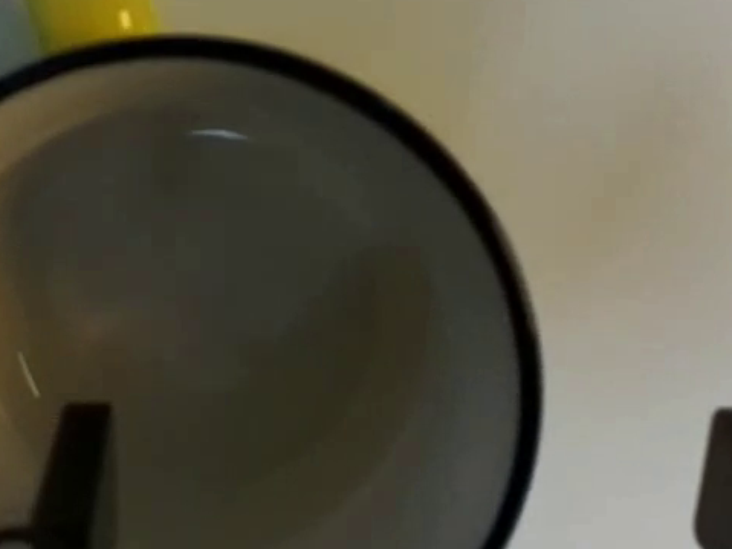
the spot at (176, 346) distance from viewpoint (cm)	22.2
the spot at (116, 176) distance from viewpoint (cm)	21.4
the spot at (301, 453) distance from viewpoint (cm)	22.4
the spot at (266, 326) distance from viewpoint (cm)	22.3
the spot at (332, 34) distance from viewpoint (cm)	22.3
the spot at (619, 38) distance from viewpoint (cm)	22.9
